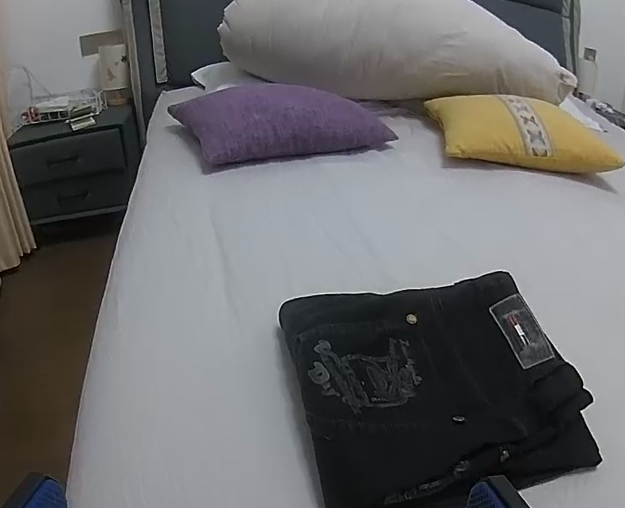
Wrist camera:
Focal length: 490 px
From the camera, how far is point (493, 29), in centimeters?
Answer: 132 centimeters
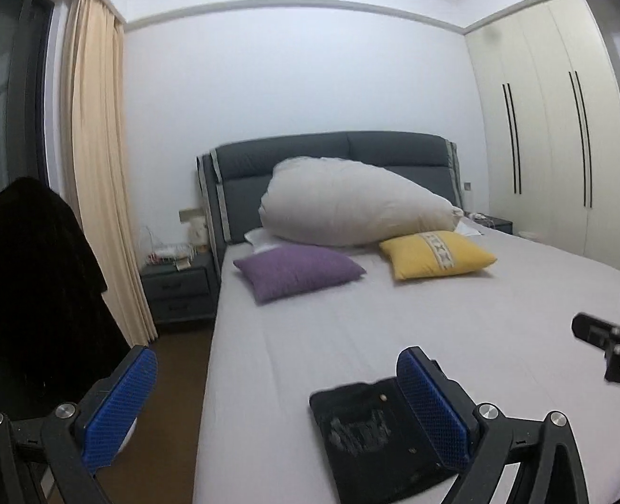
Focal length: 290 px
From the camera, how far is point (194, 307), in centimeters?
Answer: 183 centimeters
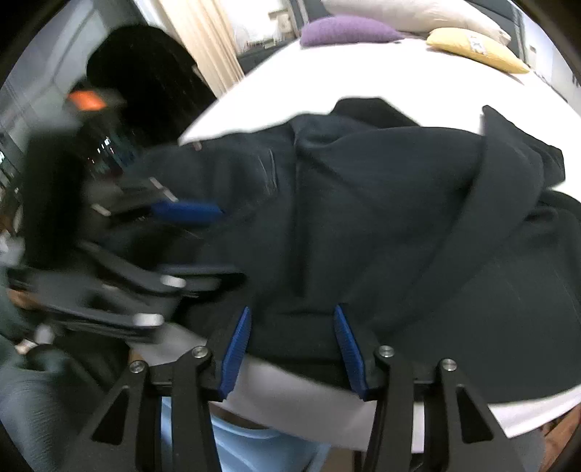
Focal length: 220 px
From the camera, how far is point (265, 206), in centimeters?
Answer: 17 centimeters
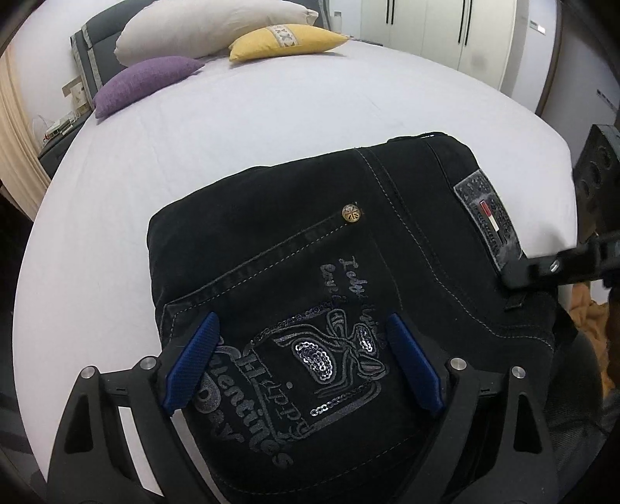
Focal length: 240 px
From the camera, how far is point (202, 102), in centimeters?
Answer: 45 centimeters
